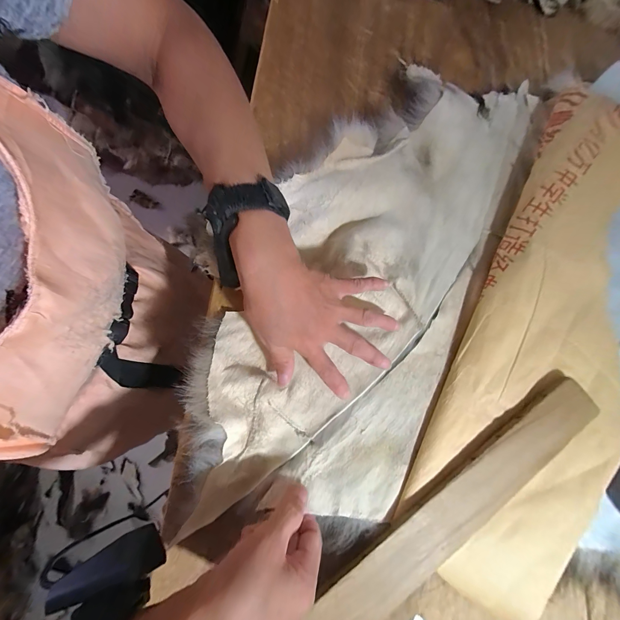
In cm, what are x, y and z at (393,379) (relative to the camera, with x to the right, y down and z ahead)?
(8.7, 7.2, 29.6)

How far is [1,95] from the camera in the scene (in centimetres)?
15.6

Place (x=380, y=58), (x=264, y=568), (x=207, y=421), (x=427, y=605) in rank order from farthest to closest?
(x=380, y=58) → (x=427, y=605) → (x=207, y=421) → (x=264, y=568)

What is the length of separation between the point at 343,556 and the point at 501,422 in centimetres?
19.5

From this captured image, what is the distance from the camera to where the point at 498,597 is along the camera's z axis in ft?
0.84

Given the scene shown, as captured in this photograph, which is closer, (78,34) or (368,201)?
(78,34)

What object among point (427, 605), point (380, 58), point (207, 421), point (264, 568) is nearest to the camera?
point (264, 568)

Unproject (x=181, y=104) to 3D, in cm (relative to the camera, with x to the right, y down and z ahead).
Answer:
(-9.5, -15.3, 21.2)

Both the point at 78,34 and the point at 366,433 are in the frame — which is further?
the point at 366,433

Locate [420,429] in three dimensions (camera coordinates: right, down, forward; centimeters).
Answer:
(11.2, 12.1, 29.0)

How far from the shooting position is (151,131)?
1171mm

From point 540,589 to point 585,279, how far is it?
0.31m

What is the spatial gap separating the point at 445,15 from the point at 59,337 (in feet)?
2.10

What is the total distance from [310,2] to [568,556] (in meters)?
0.73

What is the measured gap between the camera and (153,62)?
214 millimetres

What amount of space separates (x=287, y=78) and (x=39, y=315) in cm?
39.0

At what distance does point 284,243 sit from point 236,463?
0.667 feet

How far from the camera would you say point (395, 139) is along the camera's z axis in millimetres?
336

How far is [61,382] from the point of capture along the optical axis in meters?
0.21

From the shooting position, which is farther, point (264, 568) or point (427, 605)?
point (427, 605)

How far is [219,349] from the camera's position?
0.893ft

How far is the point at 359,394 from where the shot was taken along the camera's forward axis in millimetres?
289

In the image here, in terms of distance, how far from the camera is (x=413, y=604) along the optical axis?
0.26 m
